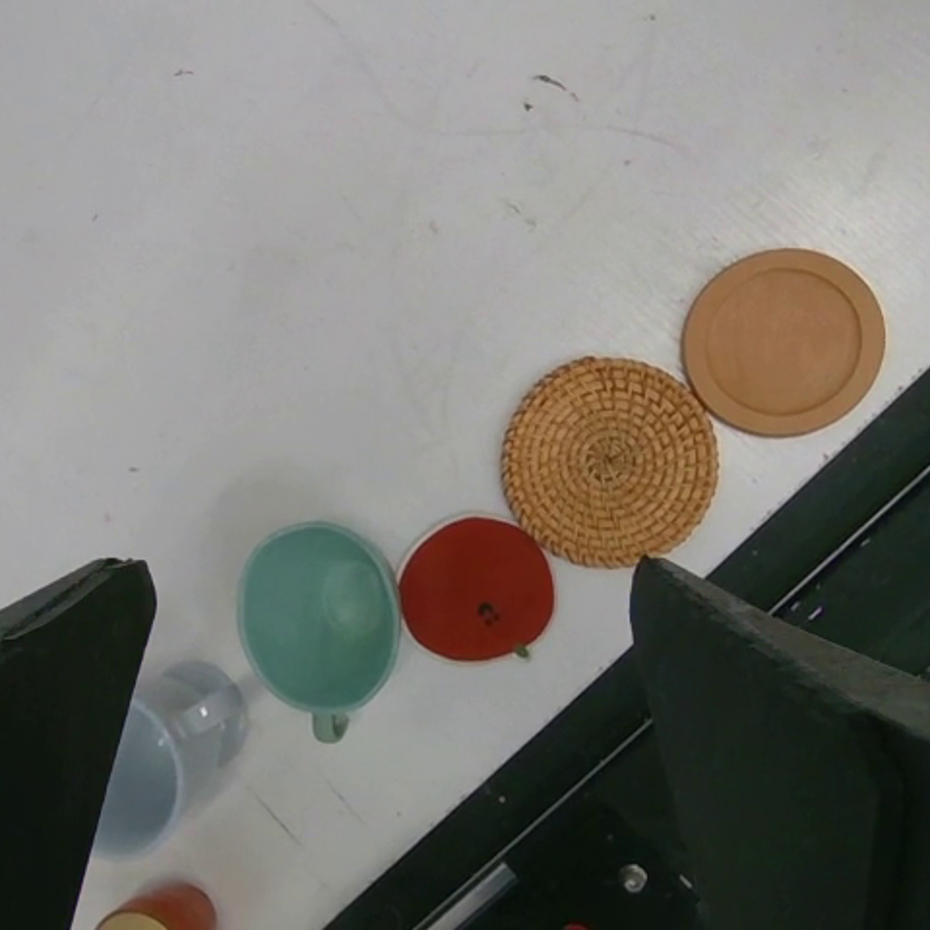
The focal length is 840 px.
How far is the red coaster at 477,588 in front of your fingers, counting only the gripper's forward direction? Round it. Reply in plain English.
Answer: The red coaster at 477,588: 16 centimeters.
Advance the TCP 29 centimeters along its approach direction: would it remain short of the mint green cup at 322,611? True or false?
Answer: False
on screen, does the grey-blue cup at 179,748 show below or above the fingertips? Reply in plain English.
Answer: The grey-blue cup at 179,748 appears below the fingertips in the picture.
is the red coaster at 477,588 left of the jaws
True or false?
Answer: False
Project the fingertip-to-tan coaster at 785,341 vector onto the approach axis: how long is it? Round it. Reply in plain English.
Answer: Still 23 centimeters.
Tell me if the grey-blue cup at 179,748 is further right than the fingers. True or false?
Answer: False
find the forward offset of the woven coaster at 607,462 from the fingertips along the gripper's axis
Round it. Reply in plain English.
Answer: The woven coaster at 607,462 is 20 centimeters ahead.
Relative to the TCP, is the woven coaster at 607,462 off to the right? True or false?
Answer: True
